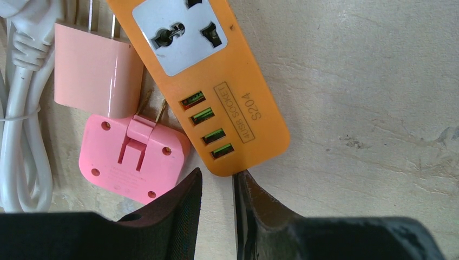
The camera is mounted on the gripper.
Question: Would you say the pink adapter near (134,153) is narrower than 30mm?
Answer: No

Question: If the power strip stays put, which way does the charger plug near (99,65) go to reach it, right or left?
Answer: Right

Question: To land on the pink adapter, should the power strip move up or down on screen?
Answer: Down

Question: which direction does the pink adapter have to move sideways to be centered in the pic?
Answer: Right

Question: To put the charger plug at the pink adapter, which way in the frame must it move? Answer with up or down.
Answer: Down

